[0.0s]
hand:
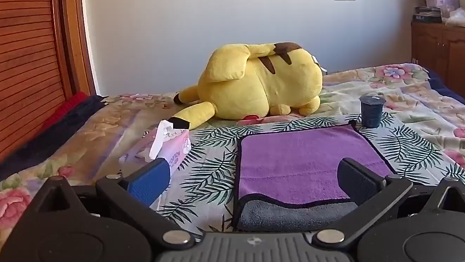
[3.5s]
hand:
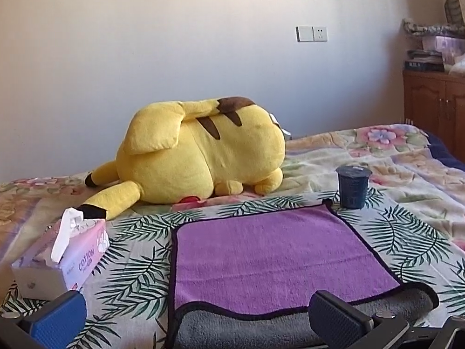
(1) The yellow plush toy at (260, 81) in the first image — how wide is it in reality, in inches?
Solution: 8.4 in.
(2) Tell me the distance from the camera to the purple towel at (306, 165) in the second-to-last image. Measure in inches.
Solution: 18.7 in.
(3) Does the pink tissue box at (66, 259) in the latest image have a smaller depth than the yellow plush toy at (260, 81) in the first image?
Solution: Yes.
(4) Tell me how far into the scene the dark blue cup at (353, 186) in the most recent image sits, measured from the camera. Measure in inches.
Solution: 22.9 in.
